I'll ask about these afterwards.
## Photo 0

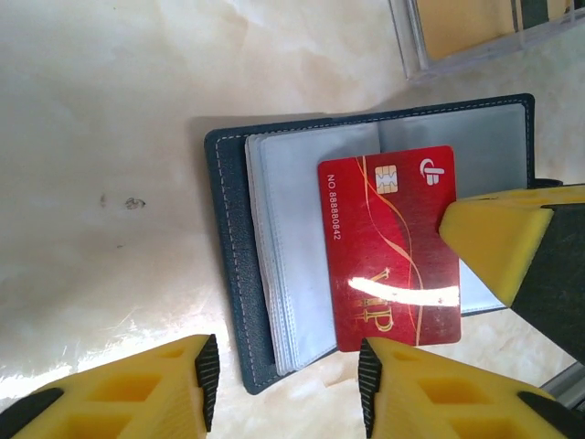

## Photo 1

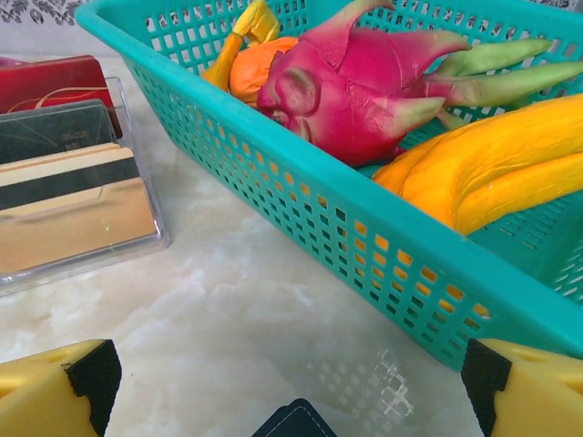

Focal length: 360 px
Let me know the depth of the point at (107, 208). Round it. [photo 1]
22 cm
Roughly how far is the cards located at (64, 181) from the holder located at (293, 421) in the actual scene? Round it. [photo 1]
18 cm
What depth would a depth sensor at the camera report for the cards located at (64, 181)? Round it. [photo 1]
20 cm
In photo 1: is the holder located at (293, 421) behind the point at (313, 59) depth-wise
no
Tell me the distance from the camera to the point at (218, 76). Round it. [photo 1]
28 cm
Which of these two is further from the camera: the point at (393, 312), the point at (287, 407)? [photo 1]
the point at (393, 312)
